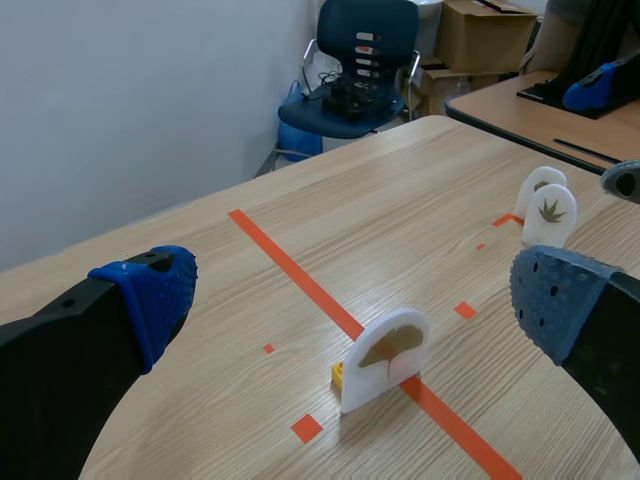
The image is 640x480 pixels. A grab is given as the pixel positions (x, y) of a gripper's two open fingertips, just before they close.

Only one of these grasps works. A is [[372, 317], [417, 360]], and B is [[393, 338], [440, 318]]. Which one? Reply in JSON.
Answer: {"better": "A", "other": "finger_hits_object"}

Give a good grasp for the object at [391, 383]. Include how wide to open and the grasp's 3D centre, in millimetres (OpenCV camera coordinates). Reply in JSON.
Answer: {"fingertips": [[340, 334], [445, 340]], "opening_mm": 86, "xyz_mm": [57, 73, 322]}

